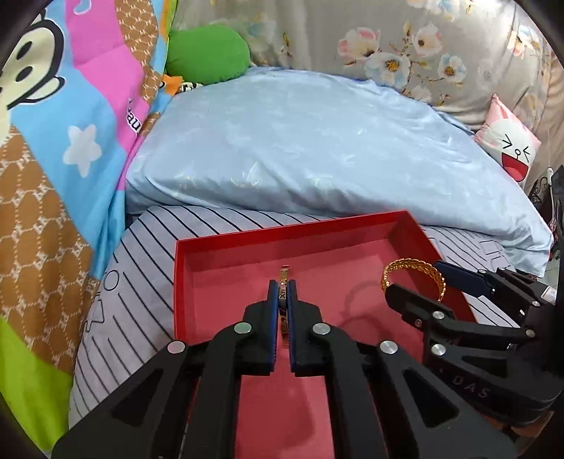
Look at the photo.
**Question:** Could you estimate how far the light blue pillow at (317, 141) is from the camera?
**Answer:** 0.33 meters.

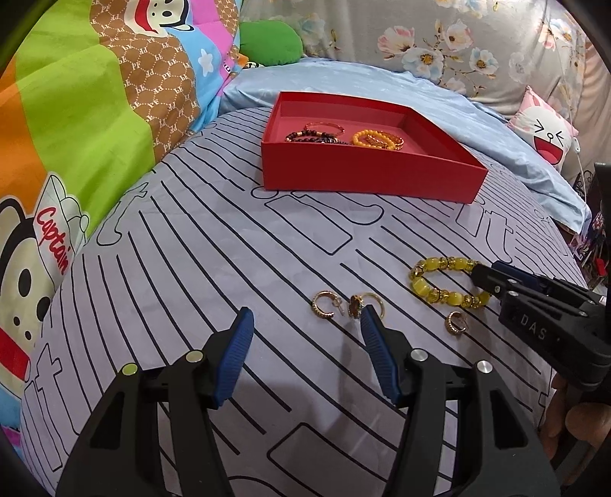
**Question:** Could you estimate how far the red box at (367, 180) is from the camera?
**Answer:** 0.21 meters.

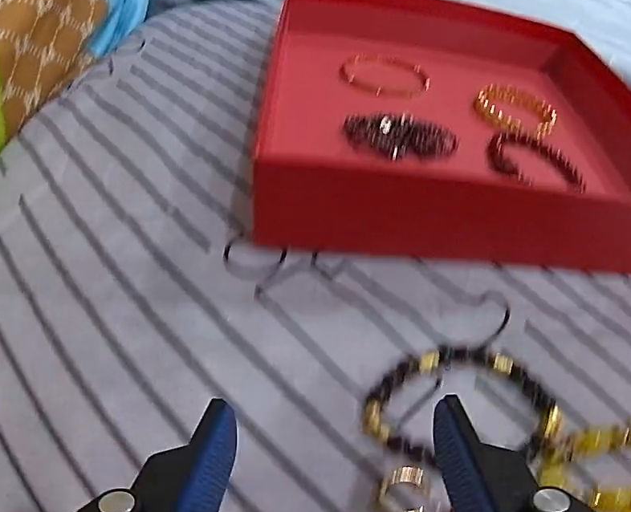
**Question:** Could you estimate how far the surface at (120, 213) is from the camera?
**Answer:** 0.21 meters.

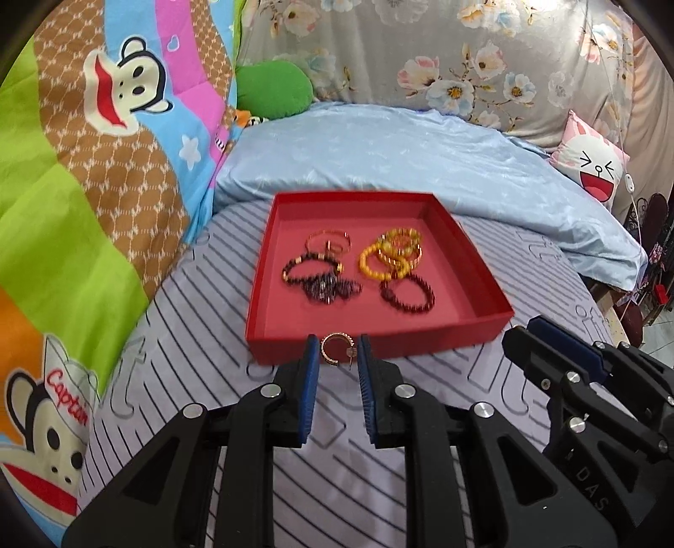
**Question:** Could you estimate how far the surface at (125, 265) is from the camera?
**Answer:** 0.23 meters.

